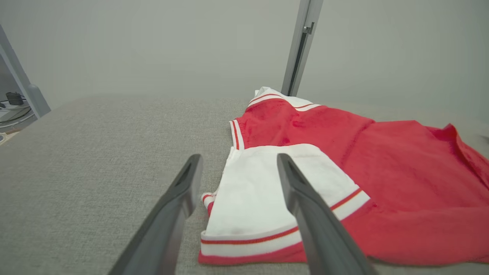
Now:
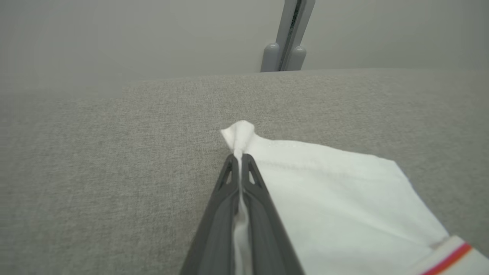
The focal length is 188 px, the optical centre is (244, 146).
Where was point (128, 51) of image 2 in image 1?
[205, 96]
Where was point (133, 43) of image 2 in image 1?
[209, 92]
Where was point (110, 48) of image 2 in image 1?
[196, 94]
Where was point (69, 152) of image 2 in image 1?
[208, 104]
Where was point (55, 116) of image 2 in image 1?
[200, 98]
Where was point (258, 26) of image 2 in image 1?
[282, 87]
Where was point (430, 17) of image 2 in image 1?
[402, 83]
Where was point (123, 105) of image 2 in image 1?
[223, 98]
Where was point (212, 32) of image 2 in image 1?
[254, 89]
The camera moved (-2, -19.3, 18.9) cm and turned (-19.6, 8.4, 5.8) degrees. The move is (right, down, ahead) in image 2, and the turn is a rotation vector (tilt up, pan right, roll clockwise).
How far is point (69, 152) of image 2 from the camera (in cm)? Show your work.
Same point in image 1: (208, 104)
Lens distortion: too large to triangulate
Depth by eye ≈ 11.8 cm
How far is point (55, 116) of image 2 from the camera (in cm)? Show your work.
Same point in image 1: (200, 98)
Lens distortion: too large to triangulate
Depth by eye ≈ 13.6 cm
